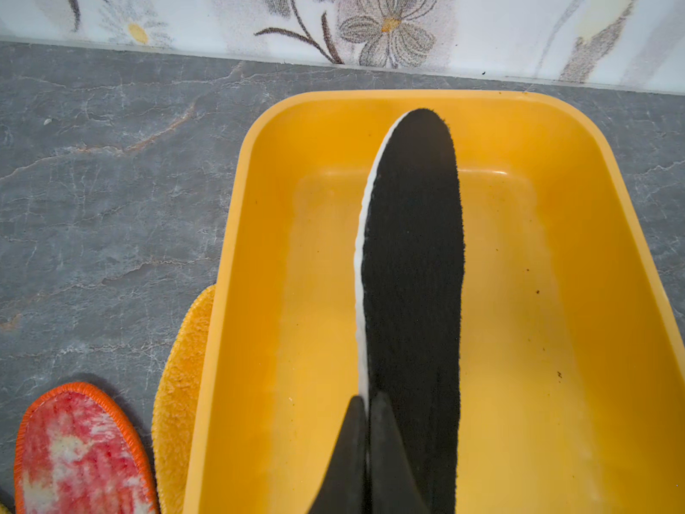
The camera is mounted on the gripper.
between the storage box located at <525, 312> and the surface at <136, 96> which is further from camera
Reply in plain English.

Farther: the surface at <136, 96>

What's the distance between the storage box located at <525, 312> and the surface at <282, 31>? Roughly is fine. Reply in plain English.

Roughly 35 centimetres.

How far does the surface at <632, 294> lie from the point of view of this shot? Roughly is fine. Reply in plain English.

17 centimetres or so.

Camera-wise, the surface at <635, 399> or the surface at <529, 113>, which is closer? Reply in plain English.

The surface at <635, 399> is closest.

